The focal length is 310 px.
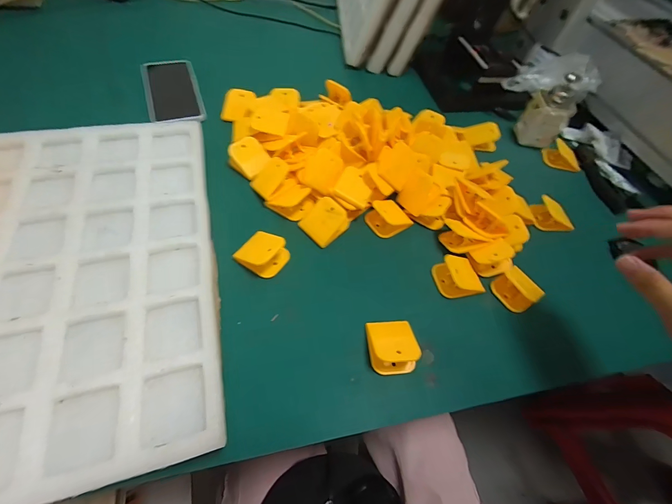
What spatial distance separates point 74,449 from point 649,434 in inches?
54.38

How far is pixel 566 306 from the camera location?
1.633 feet

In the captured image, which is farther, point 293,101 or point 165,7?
point 165,7

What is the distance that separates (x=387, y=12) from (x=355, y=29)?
9.0cm

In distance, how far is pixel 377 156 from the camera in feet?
1.45

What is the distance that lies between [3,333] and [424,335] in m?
0.41

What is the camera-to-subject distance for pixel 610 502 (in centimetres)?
80.0

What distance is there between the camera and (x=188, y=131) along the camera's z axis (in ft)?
1.50

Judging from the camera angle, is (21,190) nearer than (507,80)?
Yes

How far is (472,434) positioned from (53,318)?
1177 millimetres

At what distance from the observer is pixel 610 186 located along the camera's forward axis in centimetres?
49.6

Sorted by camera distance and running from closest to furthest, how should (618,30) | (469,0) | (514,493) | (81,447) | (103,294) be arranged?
(81,447) < (103,294) < (618,30) < (469,0) < (514,493)

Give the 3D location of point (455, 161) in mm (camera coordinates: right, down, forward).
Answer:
(178, -135, 459)

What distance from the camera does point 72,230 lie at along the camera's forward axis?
351 millimetres

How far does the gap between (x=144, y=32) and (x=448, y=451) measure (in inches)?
41.08

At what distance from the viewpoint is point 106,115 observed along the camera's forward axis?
62.4 centimetres

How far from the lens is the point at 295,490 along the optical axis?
40.2 centimetres

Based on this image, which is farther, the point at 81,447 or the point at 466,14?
the point at 466,14

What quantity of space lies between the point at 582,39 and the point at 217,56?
77.8cm

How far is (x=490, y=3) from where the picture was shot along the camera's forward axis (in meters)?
0.57

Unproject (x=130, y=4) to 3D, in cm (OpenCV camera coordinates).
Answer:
(-47.0, -56.8, 70.6)

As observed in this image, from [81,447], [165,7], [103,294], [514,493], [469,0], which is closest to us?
[81,447]

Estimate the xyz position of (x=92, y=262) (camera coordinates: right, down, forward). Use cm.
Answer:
(-26.4, 1.1, 33.5)
